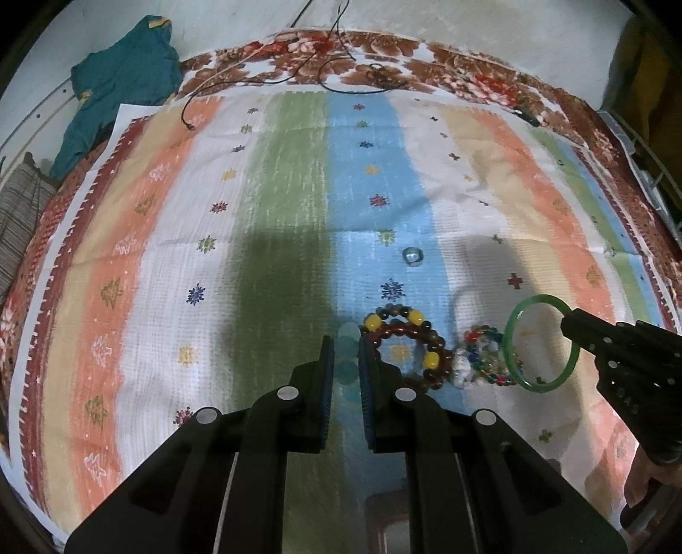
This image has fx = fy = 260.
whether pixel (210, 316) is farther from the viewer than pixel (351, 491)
Yep.

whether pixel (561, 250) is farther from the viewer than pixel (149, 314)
Yep.

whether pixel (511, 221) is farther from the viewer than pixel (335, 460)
Yep.

